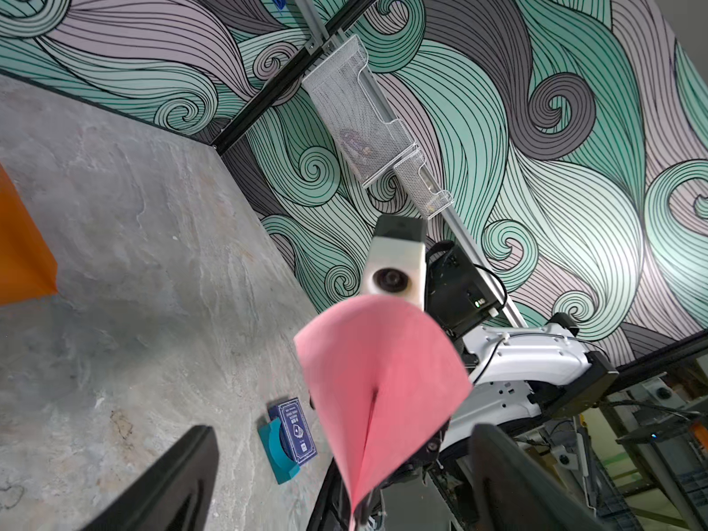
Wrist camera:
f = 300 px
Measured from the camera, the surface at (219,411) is 0.39 metres away.
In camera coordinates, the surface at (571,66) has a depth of 0.67 metres.
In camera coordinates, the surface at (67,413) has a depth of 0.26 metres.
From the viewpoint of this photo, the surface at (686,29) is 0.61 metres away.
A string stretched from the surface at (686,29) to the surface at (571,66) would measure 0.19 metres.
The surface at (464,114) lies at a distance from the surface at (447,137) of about 0.06 metres.
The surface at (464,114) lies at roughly 0.72 metres from the camera.
